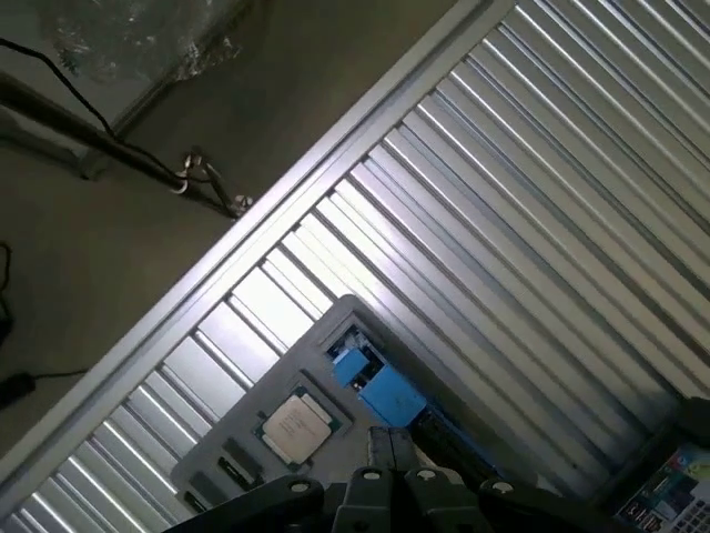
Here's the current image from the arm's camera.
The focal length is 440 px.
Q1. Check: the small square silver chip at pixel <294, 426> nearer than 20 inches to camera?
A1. yes

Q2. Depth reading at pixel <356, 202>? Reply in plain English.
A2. Depth: 14.1 inches.

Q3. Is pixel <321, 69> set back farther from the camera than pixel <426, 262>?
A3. yes

